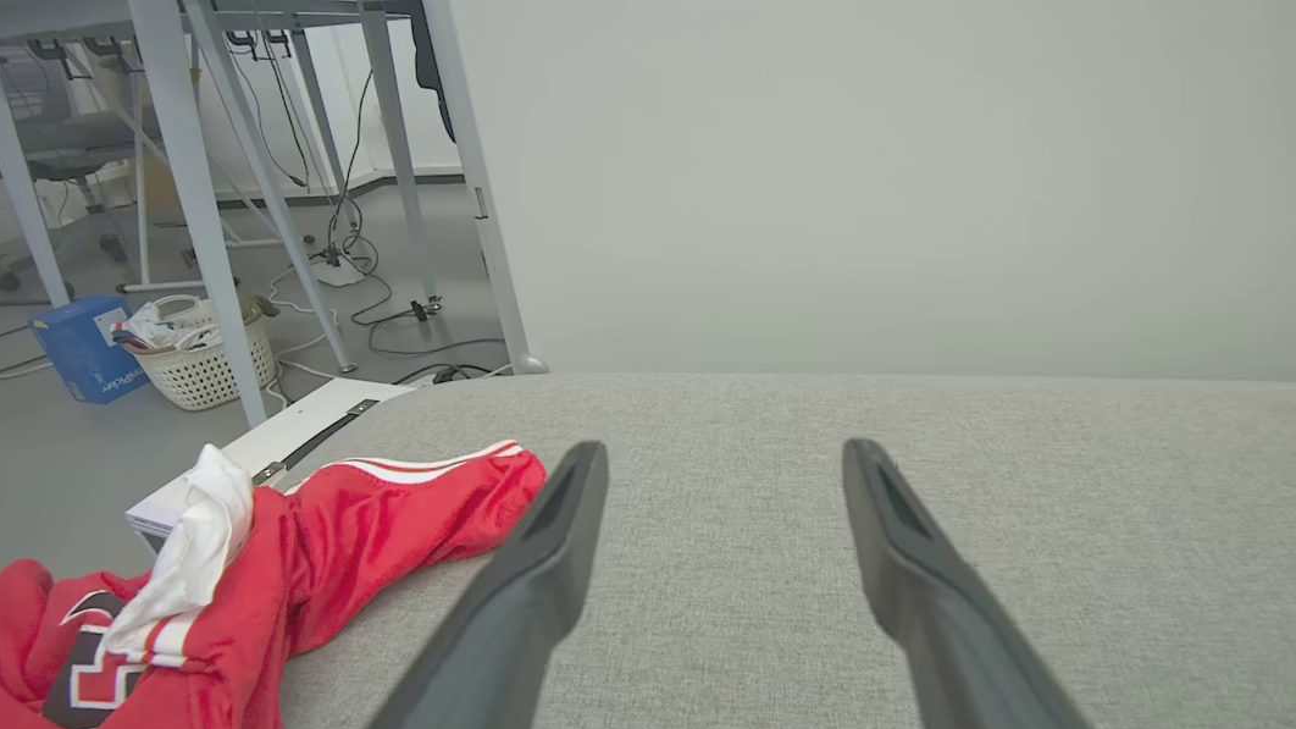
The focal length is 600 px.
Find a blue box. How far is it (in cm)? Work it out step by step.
Location: (100, 374)
Edge pixels: (72, 301), (111, 400)
Size in pixels = sqrt((111 - 72)^2 + (400 - 301)^2) = 106 px
Physical size ≈ 21.6 cm
Depth = focal length * physical size / size in pixels = 600 * 21.6 / 106 = 122.3 cm
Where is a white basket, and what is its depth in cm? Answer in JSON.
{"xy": [193, 376], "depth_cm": 115.6}
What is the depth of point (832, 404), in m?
0.42
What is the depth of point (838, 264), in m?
0.64
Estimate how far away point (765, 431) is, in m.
0.39
